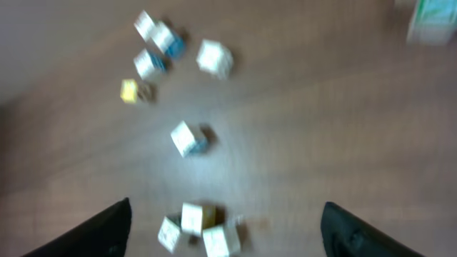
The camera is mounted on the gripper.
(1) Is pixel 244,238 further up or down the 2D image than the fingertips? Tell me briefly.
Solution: In the 2D image, pixel 244,238 appears further down.
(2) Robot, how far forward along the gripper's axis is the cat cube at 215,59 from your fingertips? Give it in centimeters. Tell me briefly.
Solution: About 23 cm along the axis.
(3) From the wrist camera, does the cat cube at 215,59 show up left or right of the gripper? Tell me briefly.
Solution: Left, that's it.
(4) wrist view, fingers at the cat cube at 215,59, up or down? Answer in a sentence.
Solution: The answer is up.
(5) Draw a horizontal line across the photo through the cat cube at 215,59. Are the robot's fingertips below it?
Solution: Yes.
